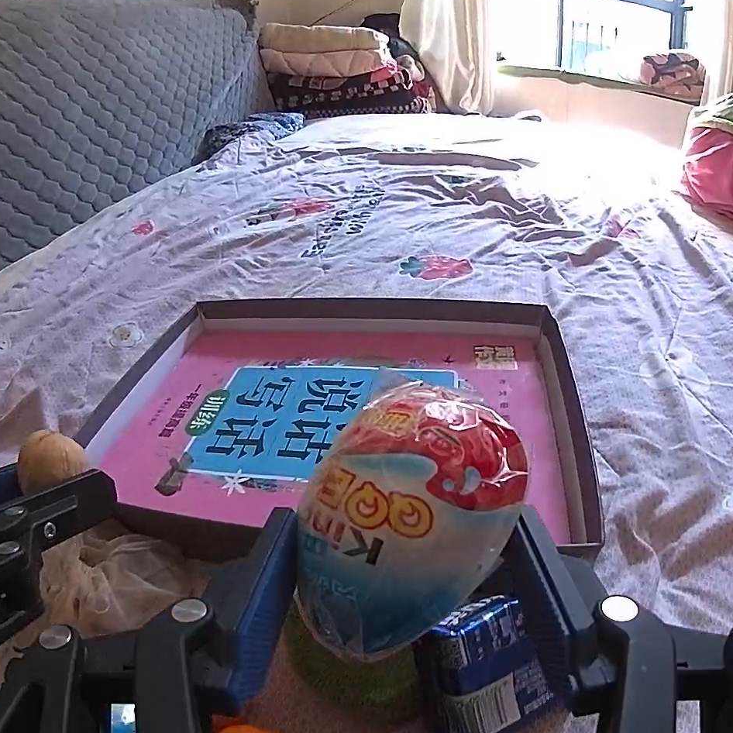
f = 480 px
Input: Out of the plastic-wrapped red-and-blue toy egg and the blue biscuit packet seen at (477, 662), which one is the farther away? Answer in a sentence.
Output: The blue biscuit packet is deeper.
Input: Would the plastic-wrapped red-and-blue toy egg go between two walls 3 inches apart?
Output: Yep
